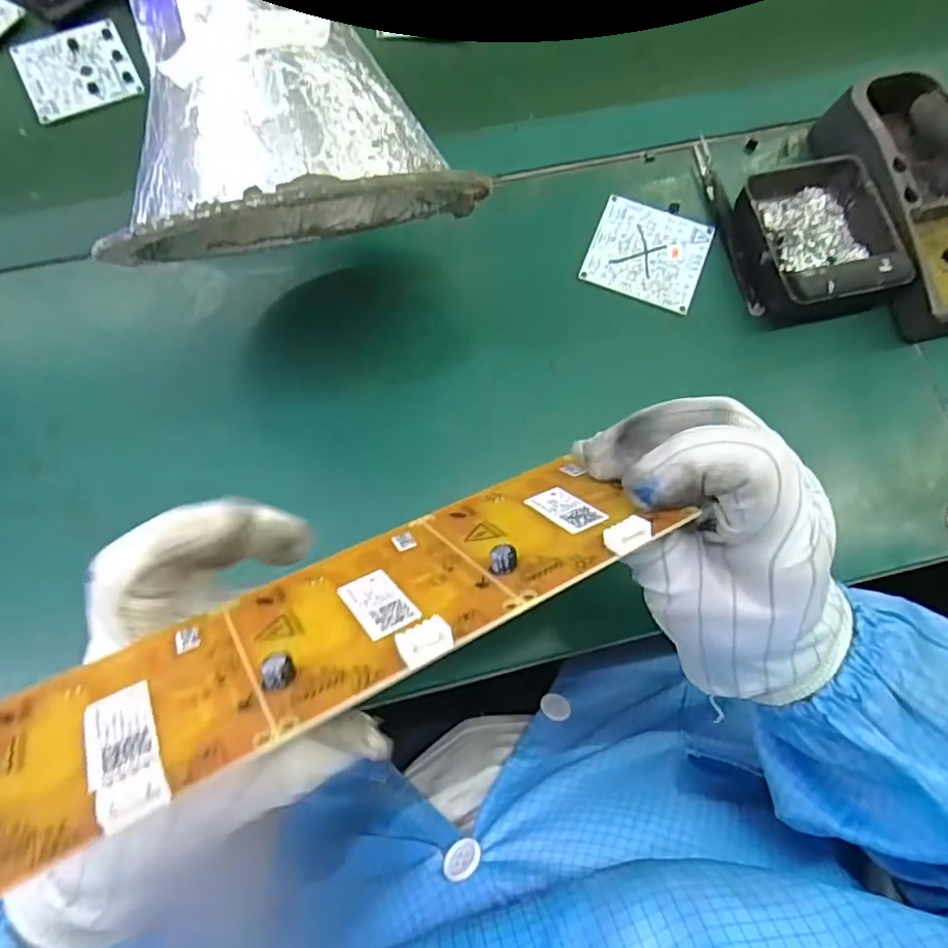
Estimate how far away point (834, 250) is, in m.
0.367
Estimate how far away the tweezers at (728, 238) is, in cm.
40.3
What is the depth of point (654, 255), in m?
0.396
